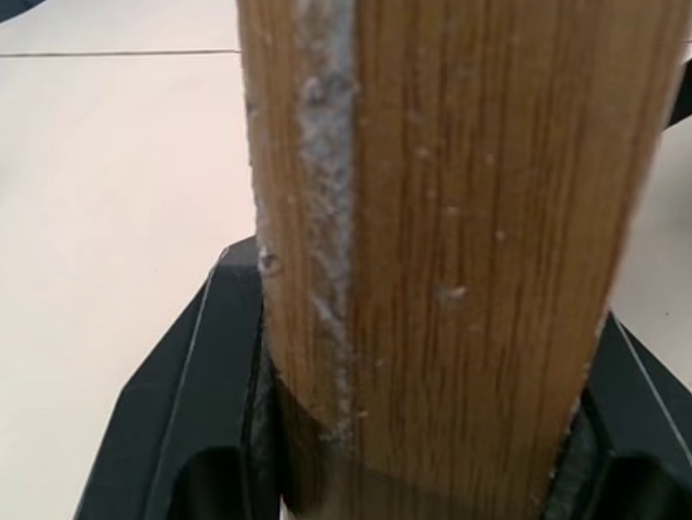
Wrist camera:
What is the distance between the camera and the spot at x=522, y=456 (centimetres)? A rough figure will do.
Approximately 6 centimetres

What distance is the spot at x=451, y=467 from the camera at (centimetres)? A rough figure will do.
Approximately 6 centimetres

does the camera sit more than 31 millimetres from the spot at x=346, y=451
Yep

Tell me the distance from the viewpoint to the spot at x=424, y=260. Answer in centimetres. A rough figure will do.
Approximately 5 centimetres

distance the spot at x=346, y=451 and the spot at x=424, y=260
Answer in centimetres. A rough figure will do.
Approximately 2 centimetres

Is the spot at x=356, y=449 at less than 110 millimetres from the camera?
Yep

